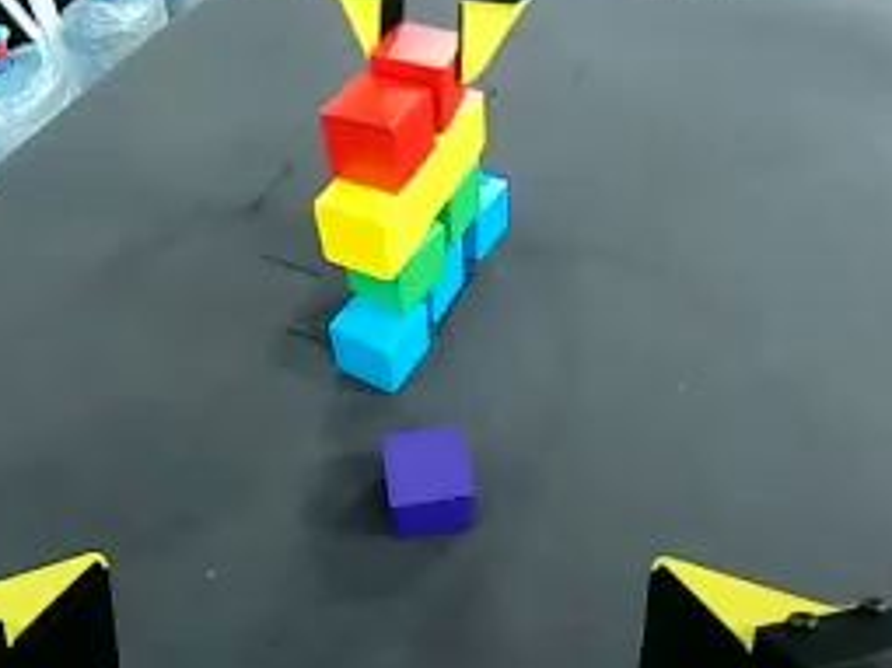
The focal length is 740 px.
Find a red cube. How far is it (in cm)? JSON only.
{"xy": [379, 127], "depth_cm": 24.7}
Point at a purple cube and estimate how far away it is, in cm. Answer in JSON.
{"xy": [425, 459], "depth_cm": 26.0}
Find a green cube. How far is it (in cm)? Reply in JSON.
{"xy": [400, 292], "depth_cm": 28.9}
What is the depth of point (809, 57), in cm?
47.1
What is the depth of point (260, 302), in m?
0.36
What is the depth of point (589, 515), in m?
0.27
